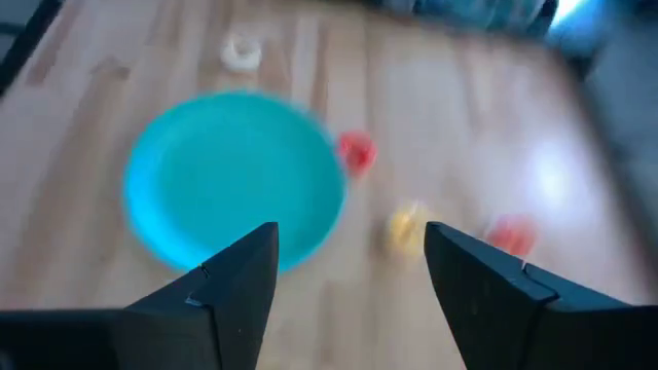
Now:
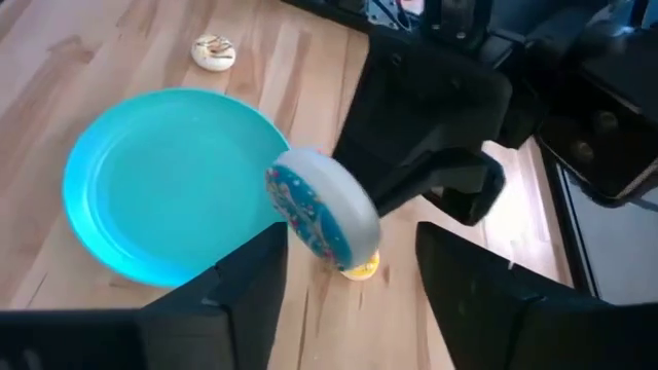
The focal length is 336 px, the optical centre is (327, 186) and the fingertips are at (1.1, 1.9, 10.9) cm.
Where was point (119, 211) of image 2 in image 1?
[176, 206]
